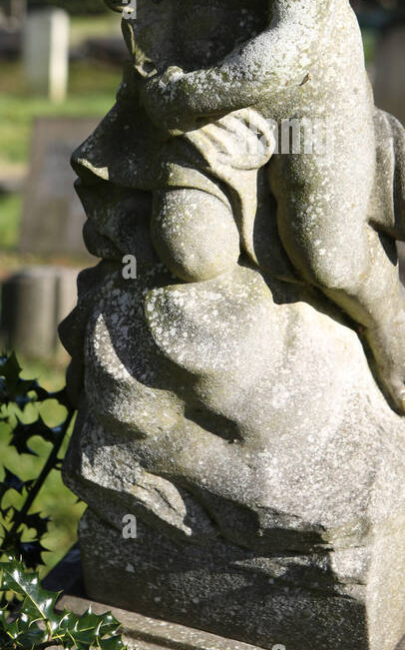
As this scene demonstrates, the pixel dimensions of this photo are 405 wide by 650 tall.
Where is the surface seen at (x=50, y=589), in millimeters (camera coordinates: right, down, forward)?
(-311, 540, 2590)

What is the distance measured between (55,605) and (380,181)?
103 centimetres

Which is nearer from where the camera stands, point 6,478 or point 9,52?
point 6,478

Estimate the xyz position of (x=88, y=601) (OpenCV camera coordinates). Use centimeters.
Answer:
(-23, 55, 252)

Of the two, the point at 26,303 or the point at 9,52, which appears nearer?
the point at 26,303

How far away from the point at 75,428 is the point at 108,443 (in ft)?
0.63

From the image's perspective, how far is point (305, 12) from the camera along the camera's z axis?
2024 mm

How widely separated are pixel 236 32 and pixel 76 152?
0.43 m

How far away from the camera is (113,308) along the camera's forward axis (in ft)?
7.69

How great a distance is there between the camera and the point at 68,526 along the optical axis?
14.0 ft

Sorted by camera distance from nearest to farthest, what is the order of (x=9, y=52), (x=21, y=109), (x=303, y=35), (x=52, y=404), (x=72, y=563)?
(x=303, y=35) < (x=72, y=563) < (x=52, y=404) < (x=21, y=109) < (x=9, y=52)

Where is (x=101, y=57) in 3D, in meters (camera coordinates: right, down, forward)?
(-1.55, -4.07, 18.15)

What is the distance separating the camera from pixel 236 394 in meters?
2.22

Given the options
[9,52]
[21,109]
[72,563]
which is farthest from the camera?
[9,52]

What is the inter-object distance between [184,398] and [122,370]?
13 centimetres

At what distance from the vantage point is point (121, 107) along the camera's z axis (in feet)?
7.71

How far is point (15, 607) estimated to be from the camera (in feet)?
7.31

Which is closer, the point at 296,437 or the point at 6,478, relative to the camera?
the point at 296,437

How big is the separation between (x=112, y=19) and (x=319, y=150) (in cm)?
2279

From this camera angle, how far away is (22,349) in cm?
602

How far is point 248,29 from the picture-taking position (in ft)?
7.14

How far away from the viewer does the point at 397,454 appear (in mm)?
2350

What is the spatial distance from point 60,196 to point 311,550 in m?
5.92
